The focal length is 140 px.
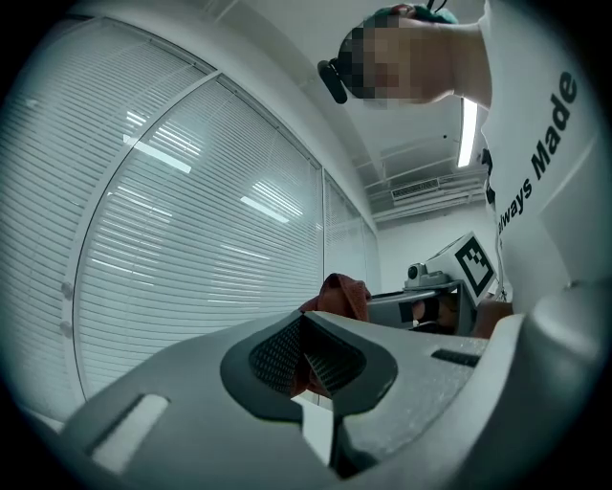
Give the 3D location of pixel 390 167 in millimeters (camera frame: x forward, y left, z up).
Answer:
(2241, -1549, 1384)

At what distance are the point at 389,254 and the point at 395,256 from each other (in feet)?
0.430

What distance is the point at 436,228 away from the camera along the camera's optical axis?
2.425m

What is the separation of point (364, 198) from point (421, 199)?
1.171 m

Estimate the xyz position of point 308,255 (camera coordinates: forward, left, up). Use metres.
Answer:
(0.837, -0.016, -0.066)

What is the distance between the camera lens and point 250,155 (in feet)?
2.026

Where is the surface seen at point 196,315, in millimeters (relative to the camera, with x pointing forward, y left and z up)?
(350, 330, -217)

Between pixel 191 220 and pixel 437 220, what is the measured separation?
12.566ft

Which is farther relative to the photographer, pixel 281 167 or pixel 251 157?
pixel 281 167

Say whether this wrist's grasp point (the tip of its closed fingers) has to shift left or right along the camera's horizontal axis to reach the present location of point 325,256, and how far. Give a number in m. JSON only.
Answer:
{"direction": "right", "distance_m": 0.126}

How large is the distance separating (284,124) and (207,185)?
2.473ft

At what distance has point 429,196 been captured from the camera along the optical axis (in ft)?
7.180

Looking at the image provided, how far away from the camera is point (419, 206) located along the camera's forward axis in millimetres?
2352

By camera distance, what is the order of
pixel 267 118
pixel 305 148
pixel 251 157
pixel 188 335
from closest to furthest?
pixel 188 335 < pixel 251 157 < pixel 267 118 < pixel 305 148

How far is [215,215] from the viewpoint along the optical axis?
459 mm

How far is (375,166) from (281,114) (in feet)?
6.612

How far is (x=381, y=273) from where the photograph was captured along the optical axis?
264.2 centimetres

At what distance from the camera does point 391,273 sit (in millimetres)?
2566

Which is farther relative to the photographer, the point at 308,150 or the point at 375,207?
the point at 375,207

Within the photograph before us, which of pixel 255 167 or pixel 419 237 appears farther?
pixel 419 237

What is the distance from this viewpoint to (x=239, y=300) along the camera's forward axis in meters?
0.474

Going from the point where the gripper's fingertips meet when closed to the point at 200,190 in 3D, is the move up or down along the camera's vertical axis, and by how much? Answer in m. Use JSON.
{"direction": "up", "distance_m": 0.237}

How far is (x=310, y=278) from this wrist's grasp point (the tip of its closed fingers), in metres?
0.714

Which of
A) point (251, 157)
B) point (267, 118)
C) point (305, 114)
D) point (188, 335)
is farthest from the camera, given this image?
point (305, 114)

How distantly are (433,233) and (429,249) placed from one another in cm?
38.7

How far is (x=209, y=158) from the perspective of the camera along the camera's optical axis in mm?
454

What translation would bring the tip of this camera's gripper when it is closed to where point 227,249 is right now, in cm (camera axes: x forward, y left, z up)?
(36.6, 28.7, 3.3)
